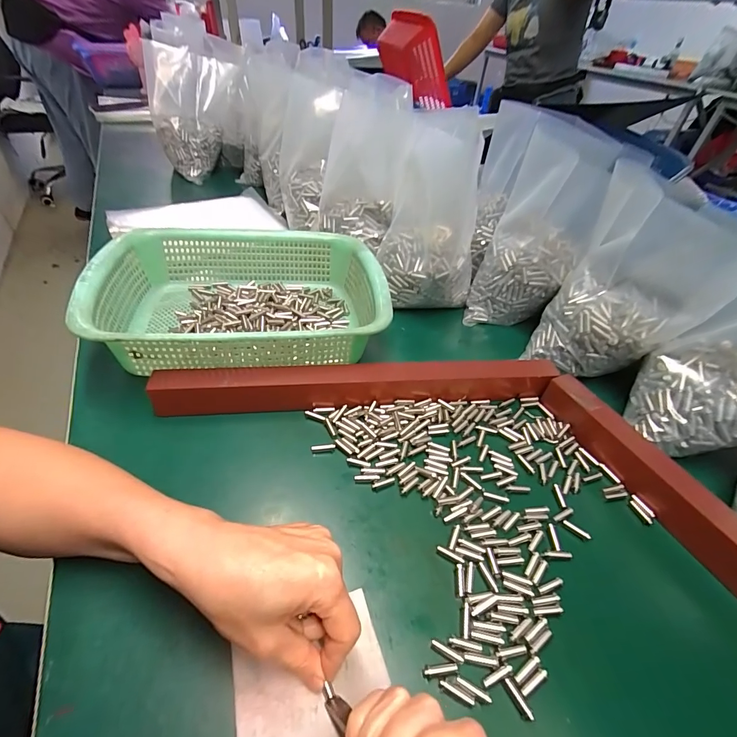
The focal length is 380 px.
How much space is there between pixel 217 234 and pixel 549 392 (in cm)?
43.4

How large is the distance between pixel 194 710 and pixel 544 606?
0.228m

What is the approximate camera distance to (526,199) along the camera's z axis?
44.7 centimetres

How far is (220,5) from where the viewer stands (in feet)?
4.360

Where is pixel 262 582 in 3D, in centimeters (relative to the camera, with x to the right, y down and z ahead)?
(-5.6, 11.2, 19.9)

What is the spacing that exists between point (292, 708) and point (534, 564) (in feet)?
0.612

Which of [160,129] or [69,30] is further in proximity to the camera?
[69,30]

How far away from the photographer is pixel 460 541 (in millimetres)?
291

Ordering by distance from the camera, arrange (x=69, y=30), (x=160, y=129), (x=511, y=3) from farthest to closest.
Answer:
(x=69, y=30) → (x=511, y=3) → (x=160, y=129)

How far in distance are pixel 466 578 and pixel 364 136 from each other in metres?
0.513

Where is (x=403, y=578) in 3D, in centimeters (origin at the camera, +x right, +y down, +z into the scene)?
(2.5, 15.2, 27.4)

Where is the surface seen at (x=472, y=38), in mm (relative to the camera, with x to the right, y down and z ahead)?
(345, -1096, 1262)

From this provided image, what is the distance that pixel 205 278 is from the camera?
1.647 ft

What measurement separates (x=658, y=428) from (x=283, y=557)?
0.348m

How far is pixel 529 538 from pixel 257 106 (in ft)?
2.687

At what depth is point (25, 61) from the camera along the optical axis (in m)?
1.495

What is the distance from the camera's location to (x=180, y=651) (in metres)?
0.231

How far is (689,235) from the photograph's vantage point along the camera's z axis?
1.154 ft

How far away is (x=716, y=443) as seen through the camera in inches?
13.16

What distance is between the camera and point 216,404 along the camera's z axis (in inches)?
14.08

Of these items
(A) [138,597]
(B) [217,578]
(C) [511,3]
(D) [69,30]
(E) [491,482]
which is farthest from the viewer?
(D) [69,30]

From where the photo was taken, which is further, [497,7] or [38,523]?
[497,7]

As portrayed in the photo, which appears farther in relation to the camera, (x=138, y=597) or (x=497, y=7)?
(x=497, y=7)
